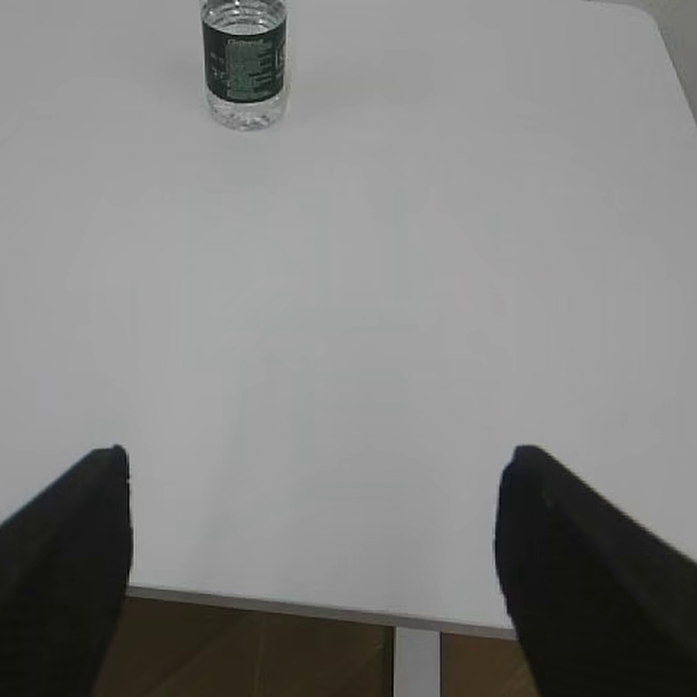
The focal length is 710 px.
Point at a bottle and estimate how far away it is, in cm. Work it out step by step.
Pixel: (244, 66)
Edge pixels: (203, 65), (286, 64)
Size in pixels = sqrt((286 - 203)**2 + (65 - 64)**2) = 83 px
Physical size ~ 5.9 cm
Depth = focal length * physical size / size in pixels = 710 * 5.9 / 83 = 50.5 cm
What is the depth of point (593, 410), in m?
0.403
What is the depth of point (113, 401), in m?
0.386
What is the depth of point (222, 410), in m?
0.387
